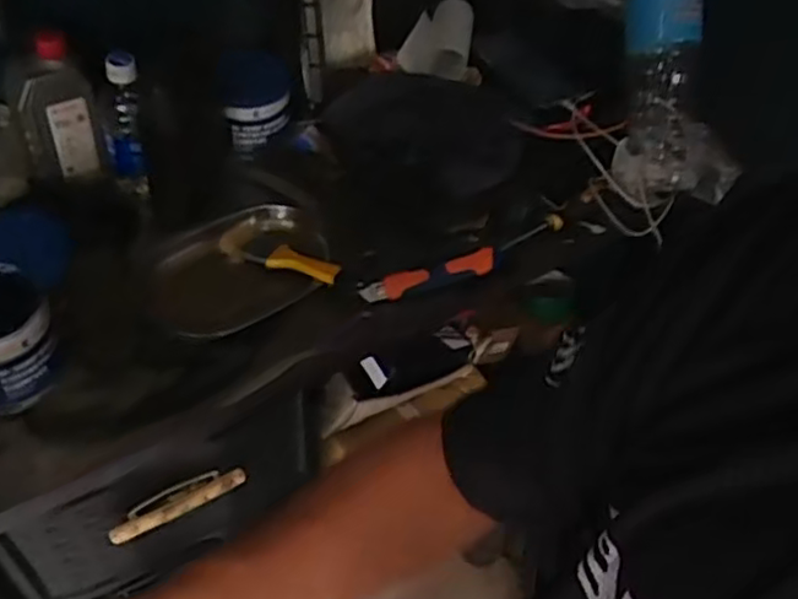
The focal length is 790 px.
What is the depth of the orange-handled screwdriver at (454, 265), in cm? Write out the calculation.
Opposite edges: (363, 300), (563, 226)
Physical span parallel to the image plane ≈ 23.5 cm
Span in the image = √((563 − 363)² + (300 − 226)²) = 213 px
Depth = focal length × physical span ÷ span in the image = 790 × 23.5 ÷ 213 = 87.2 cm
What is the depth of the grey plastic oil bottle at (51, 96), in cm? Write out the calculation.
Opposite edges: (37, 32), (93, 176)
Physical span parallel to the image plane ≈ 16.4 cm
Span in the image = √((93 − 37)² + (176 − 32)²) = 155 px
Depth = focal length × physical span ÷ span in the image = 790 × 16.4 ÷ 155 = 83.6 cm
